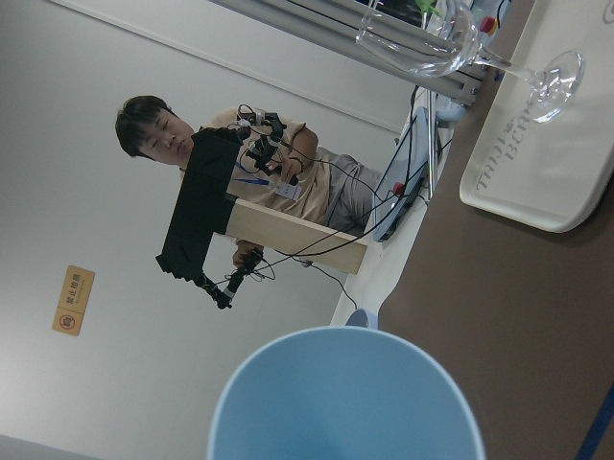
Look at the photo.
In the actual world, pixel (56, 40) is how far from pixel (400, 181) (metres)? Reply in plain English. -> Going straight from pixel (56, 40) to pixel (400, 181) covers 2.10 m.
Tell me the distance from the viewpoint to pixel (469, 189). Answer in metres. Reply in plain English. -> The depth of pixel (469, 189) is 0.51 m.
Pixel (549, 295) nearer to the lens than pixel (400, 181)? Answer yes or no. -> yes
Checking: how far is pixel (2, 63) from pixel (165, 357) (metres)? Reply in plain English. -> The segment joining pixel (2, 63) and pixel (165, 357) has a length of 1.78 m.
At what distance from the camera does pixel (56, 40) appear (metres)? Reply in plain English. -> Pixel (56, 40) appears at a camera distance of 2.25 m.
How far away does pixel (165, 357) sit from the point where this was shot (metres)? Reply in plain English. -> The range from the camera to pixel (165, 357) is 2.59 m.
